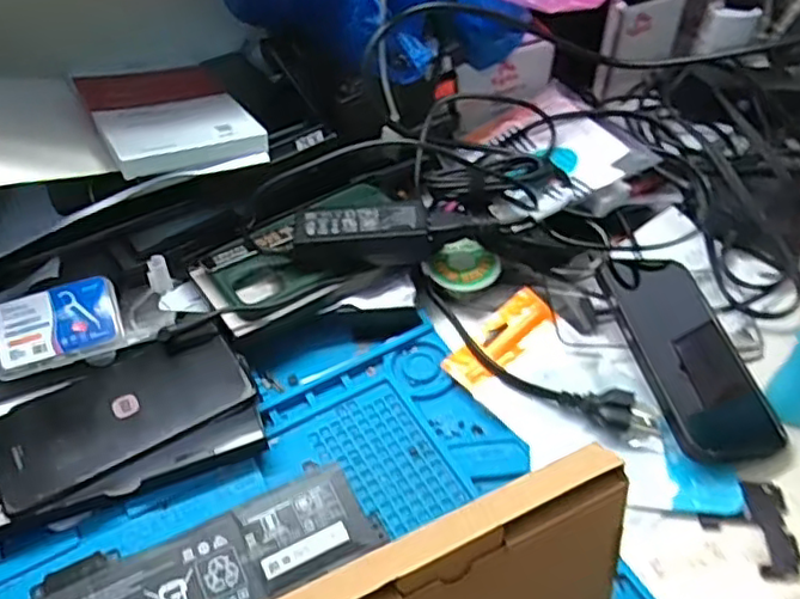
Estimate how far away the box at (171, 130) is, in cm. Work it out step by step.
Opposite edges: (74, 78), (267, 150)
Real size ~ 15.4 cm
Size in pixels = sqrt((267 - 74)**2 + (150 - 78)**2) = 206 px
Focal length ~ 720 px
Distance from the camera = focal length * real size / size in pixels = 720 * 15.4 / 206 = 53.8 cm
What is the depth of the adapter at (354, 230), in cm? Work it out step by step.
Opposite edges: (292, 243), (431, 239)
Real size ~ 9.9 cm
Size in pixels = sqrt((431 - 292)**2 + (243 - 239)**2) = 139 px
Distance from the camera = focal length * real size / size in pixels = 720 * 9.9 / 139 = 51.3 cm
